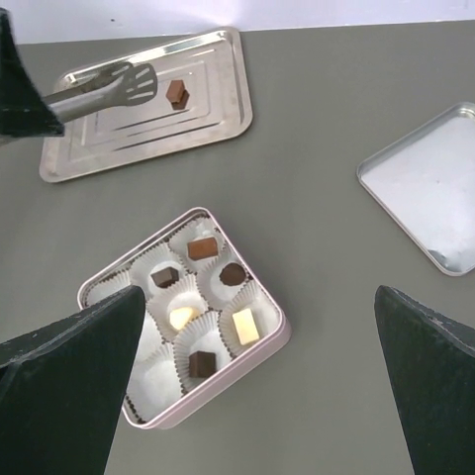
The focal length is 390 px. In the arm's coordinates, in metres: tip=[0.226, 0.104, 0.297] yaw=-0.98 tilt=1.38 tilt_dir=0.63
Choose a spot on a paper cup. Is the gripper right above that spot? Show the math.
Paper cup: at (201, 335)
Where the gripper would land: (316, 392)
Error right in the picture ≈ -0.123 m
Error up in the picture ≈ 0.061 m
Picture right, in the arm's axes = (cos(yaw), sin(yaw)) = (cos(-0.98), sin(-0.98)) = (0.557, -0.830)
Picture up, in the arm's axes = (-sin(yaw), cos(yaw)) = (0.830, 0.557)
Move = error right × picture right + error up × picture up = -0.123 × (0.557, -0.830) + 0.061 × (0.830, 0.557) = (-0.018, 0.136) m
Target = tip + move = (0.226, 0.104) + (-0.018, 0.136) = (0.208, 0.240) m
Length of the move = √((-0.018)² + 0.136²) = 0.137 m
Lined up (within 0.02 m)? 0.137 ≥ 0.02, so no
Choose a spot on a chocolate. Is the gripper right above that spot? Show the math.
Chocolate: at (201, 361)
Where the gripper would land: (316, 392)
Error right in the picture ≈ -0.116 m
Error up in the picture ≈ 0.031 m
Picture right, in the arm's axes = (cos(yaw), sin(yaw)) = (cos(-0.98), sin(-0.98)) = (0.557, -0.830)
Picture up, in the arm's axes = (-sin(yaw), cos(yaw)) = (0.830, 0.557)
Move = error right × picture right + error up × picture up = -0.116 × (0.557, -0.830) + 0.031 × (0.830, 0.557) = (-0.039, 0.114) m
Target = tip + move = (0.226, 0.104) + (-0.039, 0.114) = (0.187, 0.218) m
Length of the move = √((-0.039)² + 0.114²) = 0.120 m
Lined up (within 0.02 m)? 0.120 ≥ 0.02, so no
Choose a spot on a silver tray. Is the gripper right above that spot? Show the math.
Silver tray: at (464, 187)
Where the gripper would land: (316, 392)
Error right in the picture ≈ 0.193 m
Error up in the picture ≈ 0.225 m
Picture right, in the arm's axes = (cos(yaw), sin(yaw)) = (cos(-0.98), sin(-0.98)) = (0.557, -0.830)
Picture up, in the arm's axes = (-sin(yaw), cos(yaw)) = (0.830, 0.557)
Move = error right × picture right + error up × picture up = 0.193 × (0.557, -0.830) + 0.225 × (0.830, 0.557) = (0.294, -0.035) m
Target = tip + move = (0.226, 0.104) + (0.294, -0.035) = (0.520, 0.069) m
Length of the move = √(0.294² + (-0.035)²) = 0.296 m
Lined up (within 0.02 m)? 0.296 ≥ 0.02, so no
